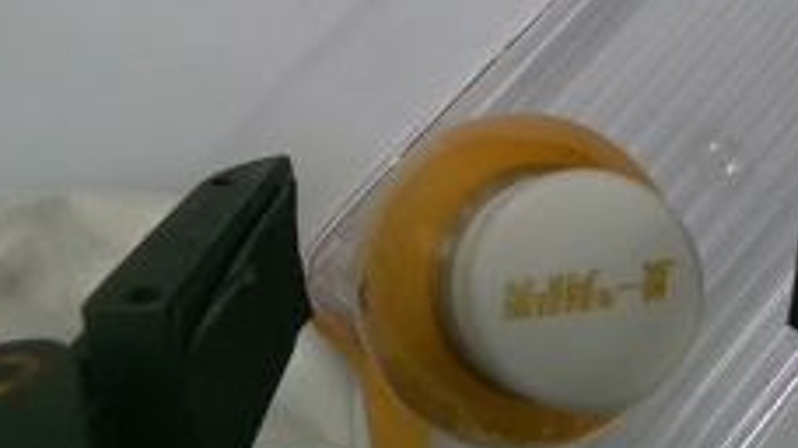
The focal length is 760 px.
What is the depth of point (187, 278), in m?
0.071
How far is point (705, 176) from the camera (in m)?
0.272
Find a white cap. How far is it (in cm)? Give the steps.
Position in the image: (579, 281)
Opposite edges: (449, 288), (701, 288)
Apparent span = 701 - 449 = 252 px
True span ≈ 3.0 cm
Depth = focal length * true span / apparent span = 760 * 3.0 / 252 = 9.0 cm
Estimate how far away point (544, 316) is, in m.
0.089
